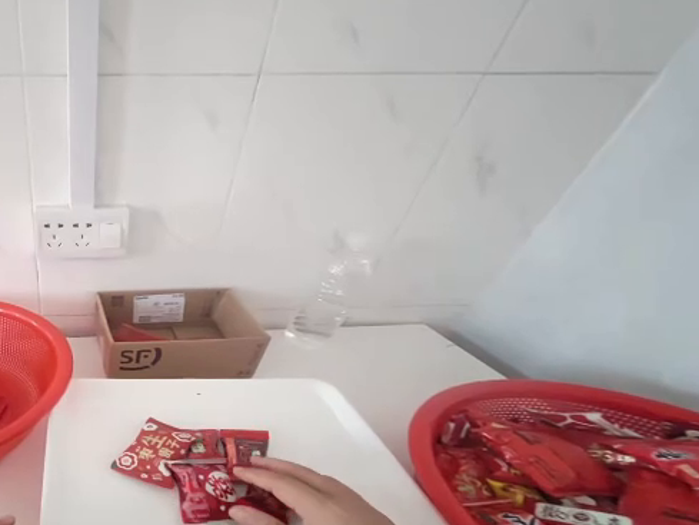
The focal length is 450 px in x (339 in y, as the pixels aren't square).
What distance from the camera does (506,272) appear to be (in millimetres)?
899

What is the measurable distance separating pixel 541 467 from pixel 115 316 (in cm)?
47.9

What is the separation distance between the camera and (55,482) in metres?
0.276

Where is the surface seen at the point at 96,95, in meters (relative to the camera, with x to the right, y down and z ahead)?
(-0.234, -0.239, 0.460)

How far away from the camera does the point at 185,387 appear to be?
0.462 meters

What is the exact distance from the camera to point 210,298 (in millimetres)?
686

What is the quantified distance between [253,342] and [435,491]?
0.264m

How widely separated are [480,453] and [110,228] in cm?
48.4

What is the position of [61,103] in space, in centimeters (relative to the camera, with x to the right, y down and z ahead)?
(-26.8, -23.2, 44.3)

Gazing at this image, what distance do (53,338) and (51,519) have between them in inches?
10.06

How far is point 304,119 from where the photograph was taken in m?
0.615

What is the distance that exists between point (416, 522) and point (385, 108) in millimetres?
554

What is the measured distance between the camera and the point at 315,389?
0.522 meters

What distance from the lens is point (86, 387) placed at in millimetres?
411

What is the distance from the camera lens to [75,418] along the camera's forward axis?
0.347 metres

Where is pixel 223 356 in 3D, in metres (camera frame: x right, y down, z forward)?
(-0.127, 0.148, 0.573)

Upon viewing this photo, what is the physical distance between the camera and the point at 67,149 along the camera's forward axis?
468 mm
